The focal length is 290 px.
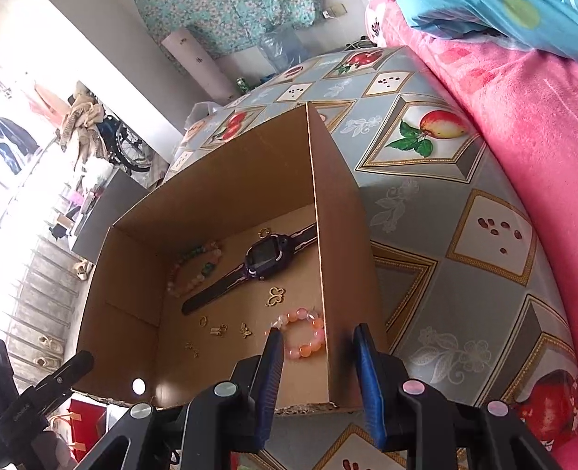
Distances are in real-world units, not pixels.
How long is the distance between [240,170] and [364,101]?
22.3 cm

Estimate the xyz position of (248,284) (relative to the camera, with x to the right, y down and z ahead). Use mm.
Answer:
(-44, 53, 302)

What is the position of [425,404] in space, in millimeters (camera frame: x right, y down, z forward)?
(36, 45, 60)

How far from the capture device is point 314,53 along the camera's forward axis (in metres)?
1.847

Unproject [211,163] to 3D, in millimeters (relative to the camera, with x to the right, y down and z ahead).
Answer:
(-79, -74, 278)

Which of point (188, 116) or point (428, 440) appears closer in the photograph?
point (428, 440)

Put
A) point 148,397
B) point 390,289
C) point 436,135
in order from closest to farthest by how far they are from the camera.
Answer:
1. point 390,289
2. point 436,135
3. point 148,397

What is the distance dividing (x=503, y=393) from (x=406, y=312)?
0.098 metres

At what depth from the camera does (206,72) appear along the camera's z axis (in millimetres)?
1779

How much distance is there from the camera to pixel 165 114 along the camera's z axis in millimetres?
1705

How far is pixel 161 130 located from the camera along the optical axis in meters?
1.778

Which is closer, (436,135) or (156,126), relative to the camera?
(436,135)

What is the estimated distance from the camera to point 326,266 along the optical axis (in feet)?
0.430

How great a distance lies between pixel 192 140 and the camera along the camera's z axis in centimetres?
66.2

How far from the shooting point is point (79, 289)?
6.856ft

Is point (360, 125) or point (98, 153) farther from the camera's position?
point (98, 153)

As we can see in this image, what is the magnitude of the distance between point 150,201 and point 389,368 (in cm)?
32.3

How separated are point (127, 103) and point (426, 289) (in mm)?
2057

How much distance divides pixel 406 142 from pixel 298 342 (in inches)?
9.22

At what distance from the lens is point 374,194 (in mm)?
276

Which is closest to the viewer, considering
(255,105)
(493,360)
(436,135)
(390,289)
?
(493,360)

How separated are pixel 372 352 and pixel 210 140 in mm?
601

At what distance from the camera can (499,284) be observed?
0.155 meters
